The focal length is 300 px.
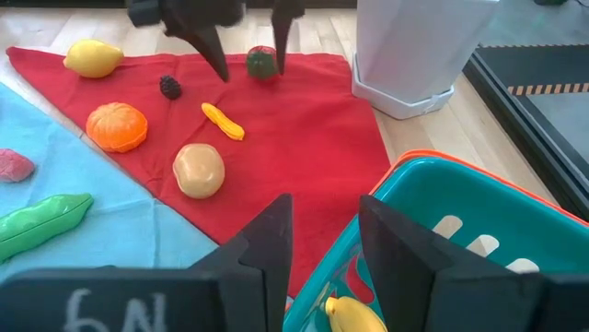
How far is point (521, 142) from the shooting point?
13.06 inches

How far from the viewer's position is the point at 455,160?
0.20m

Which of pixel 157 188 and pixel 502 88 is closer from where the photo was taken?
pixel 157 188

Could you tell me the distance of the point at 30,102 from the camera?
0.33m

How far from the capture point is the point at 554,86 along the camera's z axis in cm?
180.7

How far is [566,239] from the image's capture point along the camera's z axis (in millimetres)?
181

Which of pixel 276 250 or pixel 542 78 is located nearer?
pixel 276 250

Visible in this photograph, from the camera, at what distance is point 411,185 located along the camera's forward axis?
19.7 centimetres

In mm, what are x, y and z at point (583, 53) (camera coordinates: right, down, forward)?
(2017, -770, 2060)

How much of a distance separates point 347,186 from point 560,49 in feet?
8.84

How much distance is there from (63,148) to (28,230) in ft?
0.33

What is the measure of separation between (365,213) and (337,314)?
139 millimetres

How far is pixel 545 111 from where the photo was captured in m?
1.69

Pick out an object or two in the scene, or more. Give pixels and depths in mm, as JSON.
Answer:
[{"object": "dark berry", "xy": [169, 87], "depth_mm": 340}, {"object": "yellow banana", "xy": [354, 316], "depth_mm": 196}]

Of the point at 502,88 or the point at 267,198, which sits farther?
the point at 502,88

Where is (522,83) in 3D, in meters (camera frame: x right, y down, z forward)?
(1.404, -0.498, 1.809)

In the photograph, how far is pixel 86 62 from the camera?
339mm

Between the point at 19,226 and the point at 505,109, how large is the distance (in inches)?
19.30
